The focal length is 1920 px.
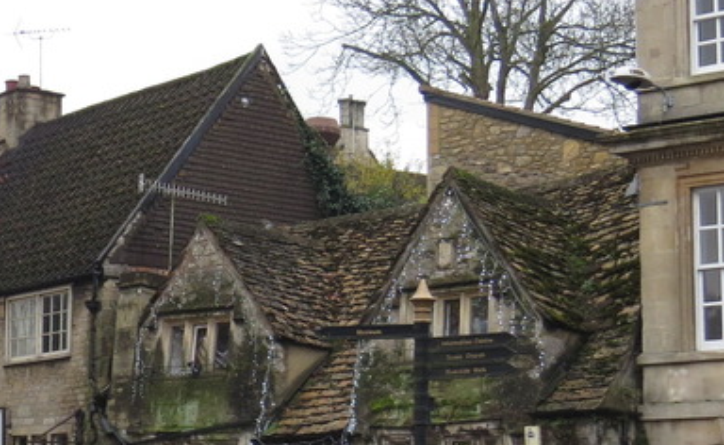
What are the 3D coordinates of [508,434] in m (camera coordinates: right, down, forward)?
(1.90, 2.76, 25.18)

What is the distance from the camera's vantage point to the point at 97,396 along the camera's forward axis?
105ft

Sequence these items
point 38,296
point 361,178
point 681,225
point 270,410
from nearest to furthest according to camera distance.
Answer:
1. point 681,225
2. point 270,410
3. point 38,296
4. point 361,178

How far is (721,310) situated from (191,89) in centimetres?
1537

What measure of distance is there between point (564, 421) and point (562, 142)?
872 centimetres

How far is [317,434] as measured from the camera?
2761 cm

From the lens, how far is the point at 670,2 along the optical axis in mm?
24592

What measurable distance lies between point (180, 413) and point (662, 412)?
909cm

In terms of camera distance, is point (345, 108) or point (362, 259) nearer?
point (362, 259)

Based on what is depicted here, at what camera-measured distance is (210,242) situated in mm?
30392

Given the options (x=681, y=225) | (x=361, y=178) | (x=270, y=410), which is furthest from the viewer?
(x=361, y=178)

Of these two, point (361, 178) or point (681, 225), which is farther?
point (361, 178)

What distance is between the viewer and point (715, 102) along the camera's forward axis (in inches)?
943

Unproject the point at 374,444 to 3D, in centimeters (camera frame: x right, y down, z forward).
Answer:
(17, 310, 2695)

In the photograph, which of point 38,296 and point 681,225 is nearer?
point 681,225

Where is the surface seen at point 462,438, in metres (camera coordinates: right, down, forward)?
(1.35, 2.89, 25.87)

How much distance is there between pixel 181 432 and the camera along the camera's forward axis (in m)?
30.0

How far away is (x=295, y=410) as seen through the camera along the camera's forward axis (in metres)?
28.5

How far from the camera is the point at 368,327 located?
21.2 metres

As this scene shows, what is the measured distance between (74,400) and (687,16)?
13792mm

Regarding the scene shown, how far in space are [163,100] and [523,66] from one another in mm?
9045

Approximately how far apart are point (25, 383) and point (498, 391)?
39.3 ft

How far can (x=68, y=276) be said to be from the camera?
110 ft
